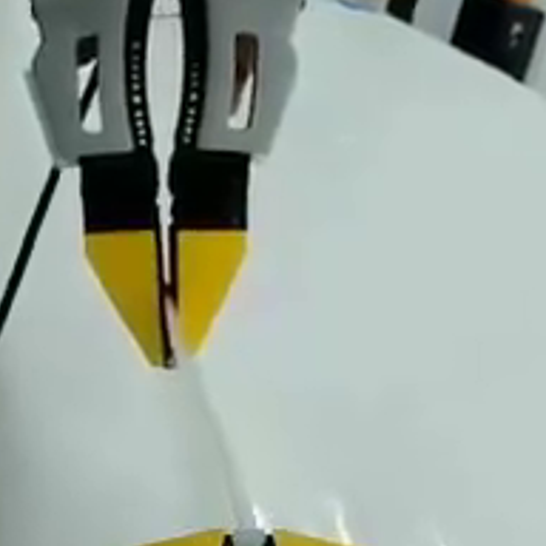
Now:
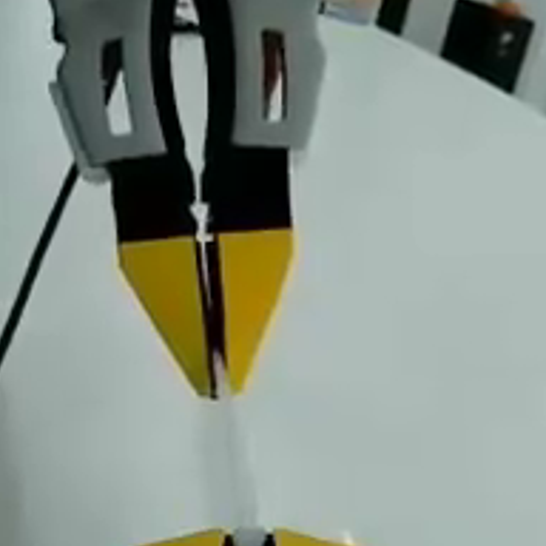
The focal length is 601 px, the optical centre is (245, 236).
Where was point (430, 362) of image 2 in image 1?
[441, 354]
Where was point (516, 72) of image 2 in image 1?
[526, 62]
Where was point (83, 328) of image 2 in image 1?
[88, 316]
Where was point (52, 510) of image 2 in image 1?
[54, 503]
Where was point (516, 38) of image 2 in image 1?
[526, 28]
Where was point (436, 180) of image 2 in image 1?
[446, 169]
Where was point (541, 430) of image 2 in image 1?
out of view
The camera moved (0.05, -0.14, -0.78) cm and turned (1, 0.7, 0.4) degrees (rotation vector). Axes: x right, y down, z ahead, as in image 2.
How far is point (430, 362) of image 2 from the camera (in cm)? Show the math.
Match in image 1: (441, 354)
Lens distortion: too large to triangulate
Estimated depth: about 41.3 cm
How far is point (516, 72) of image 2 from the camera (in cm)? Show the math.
Match in image 1: (526, 62)
Lens distortion: too large to triangulate
Estimated depth: about 239.0 cm
